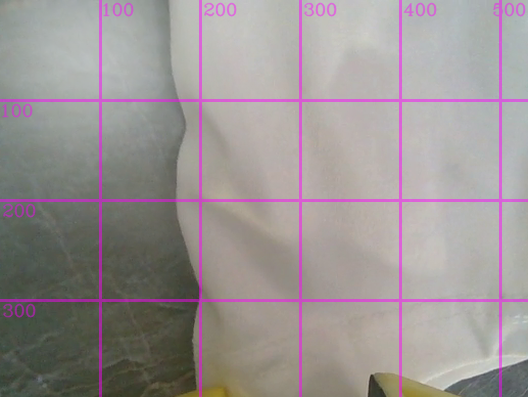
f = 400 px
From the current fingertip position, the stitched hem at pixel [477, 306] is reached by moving 5.7 cm right, 0.0 cm up and 3.7 cm forward.
